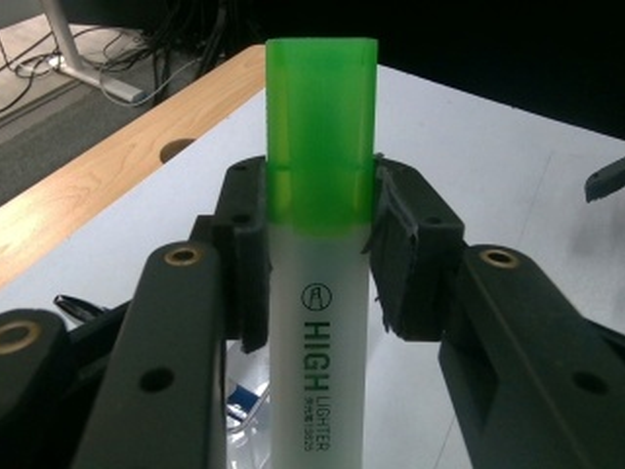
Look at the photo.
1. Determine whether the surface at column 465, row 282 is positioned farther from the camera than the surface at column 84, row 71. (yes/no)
no
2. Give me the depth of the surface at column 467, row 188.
0.39 metres
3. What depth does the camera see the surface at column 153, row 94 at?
1.60 metres
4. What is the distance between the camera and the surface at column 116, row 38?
1.90 metres
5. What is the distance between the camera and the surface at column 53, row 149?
1.37 metres
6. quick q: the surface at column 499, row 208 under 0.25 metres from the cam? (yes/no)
no
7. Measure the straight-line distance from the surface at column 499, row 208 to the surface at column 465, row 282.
0.33 metres
